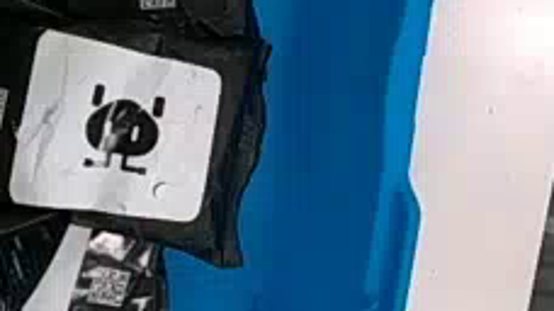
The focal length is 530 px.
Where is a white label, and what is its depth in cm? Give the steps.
Position in the image: (115, 132)
Edge pixels: (25, 115), (210, 146)
Apparent span = sqrt((210 - 25)^2 + (146 - 115)^2) = 188 px
Real span: about 5.9 cm
Distance = focal length * real span / apparent span = 530 * 5.9 / 188 = 16.6 cm
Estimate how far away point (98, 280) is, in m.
0.20
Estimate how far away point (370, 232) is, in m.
0.20
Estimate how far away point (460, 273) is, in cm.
33.0
